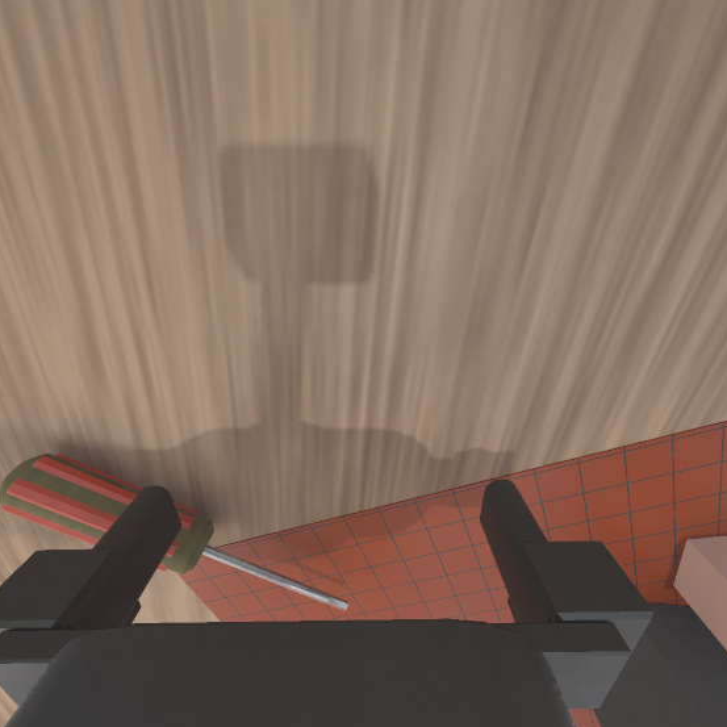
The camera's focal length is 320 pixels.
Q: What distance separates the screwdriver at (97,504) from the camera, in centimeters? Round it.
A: 12
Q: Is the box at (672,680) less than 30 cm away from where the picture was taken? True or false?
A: True
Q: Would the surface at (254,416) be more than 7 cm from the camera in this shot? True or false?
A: True
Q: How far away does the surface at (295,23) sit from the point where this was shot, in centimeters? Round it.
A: 8
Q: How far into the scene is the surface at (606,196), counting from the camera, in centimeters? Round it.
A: 9
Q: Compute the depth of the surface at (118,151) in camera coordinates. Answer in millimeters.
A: 92
